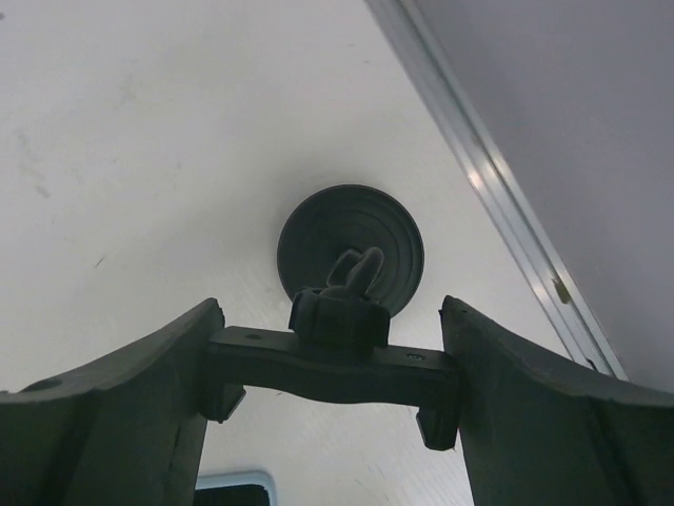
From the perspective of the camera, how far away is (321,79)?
0.32m

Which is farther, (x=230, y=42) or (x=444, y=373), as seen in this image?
(x=230, y=42)

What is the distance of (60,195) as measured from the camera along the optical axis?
0.31m

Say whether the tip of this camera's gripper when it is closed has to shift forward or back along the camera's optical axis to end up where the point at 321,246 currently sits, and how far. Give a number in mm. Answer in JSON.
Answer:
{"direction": "forward", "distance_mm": 166}

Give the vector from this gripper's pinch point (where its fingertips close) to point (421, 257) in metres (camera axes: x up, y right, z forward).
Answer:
(0.018, 0.066, 0.169)

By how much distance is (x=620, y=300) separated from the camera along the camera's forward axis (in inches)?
13.01

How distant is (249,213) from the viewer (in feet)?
1.05

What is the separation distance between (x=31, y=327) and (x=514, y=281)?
0.39 meters

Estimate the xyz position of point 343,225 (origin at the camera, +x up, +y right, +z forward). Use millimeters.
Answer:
(26, 4, 314)

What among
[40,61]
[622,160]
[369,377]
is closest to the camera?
[369,377]

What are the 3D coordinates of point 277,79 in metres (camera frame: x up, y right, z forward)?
(0.139, -0.047, 0.318)

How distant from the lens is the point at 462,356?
11.8 centimetres

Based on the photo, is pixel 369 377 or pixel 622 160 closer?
pixel 369 377

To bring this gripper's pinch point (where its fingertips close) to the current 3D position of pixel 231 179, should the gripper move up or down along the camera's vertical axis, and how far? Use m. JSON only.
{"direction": "up", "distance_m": 0.079}

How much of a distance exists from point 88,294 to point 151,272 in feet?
0.17

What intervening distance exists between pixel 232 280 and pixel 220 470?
6.07 inches

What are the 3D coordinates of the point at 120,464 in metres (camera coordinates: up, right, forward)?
(-0.037, -0.040, 0.074)

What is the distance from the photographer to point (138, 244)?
319mm

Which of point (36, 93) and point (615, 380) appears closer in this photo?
point (615, 380)

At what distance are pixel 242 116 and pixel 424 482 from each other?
330 millimetres

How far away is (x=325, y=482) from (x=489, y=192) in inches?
10.79

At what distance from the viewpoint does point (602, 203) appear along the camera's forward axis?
0.943 ft

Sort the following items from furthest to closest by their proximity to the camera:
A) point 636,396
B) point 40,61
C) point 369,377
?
1. point 40,61
2. point 369,377
3. point 636,396

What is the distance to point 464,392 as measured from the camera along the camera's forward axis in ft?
0.38

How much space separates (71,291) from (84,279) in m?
0.01

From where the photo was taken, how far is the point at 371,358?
4.45 inches

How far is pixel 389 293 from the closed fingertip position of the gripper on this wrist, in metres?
0.17
